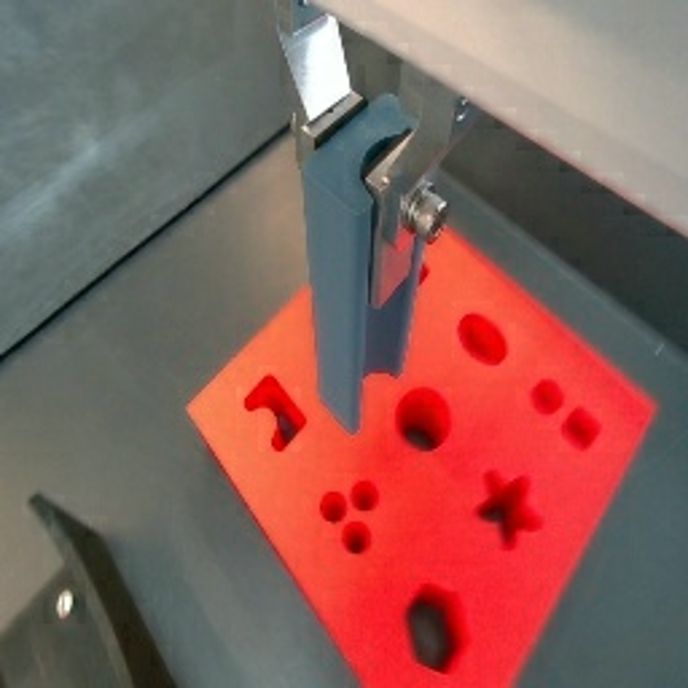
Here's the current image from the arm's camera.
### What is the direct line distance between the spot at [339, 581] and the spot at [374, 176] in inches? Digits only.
7.4

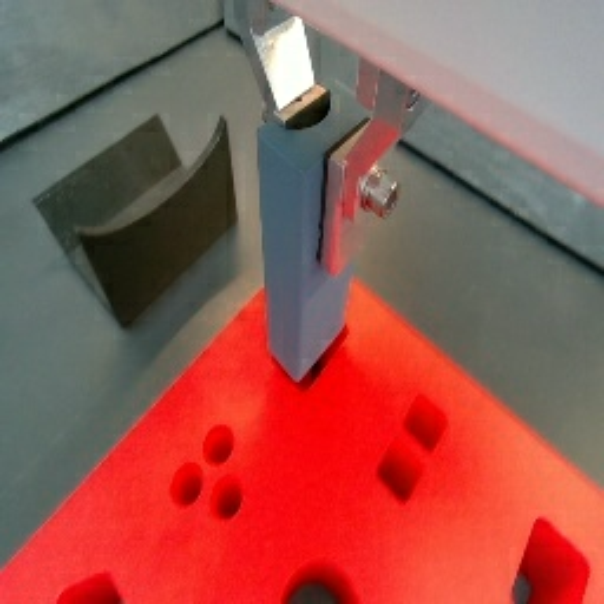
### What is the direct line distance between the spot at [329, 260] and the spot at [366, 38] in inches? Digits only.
2.9

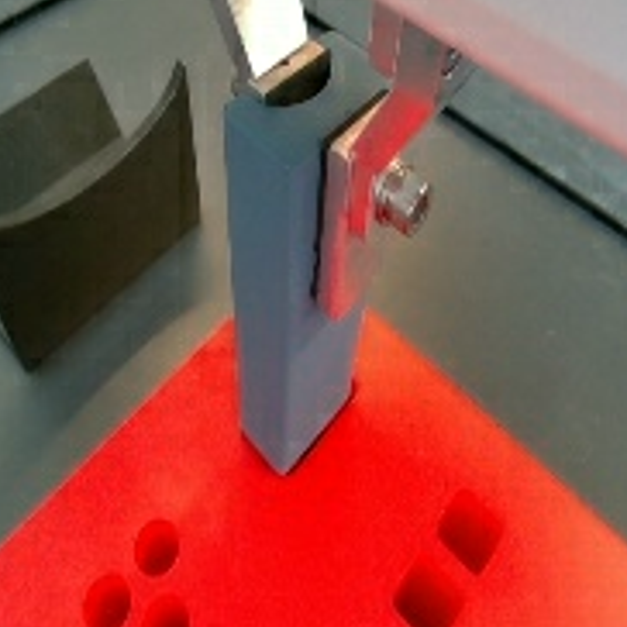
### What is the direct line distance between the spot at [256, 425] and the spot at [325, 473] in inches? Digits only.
1.1

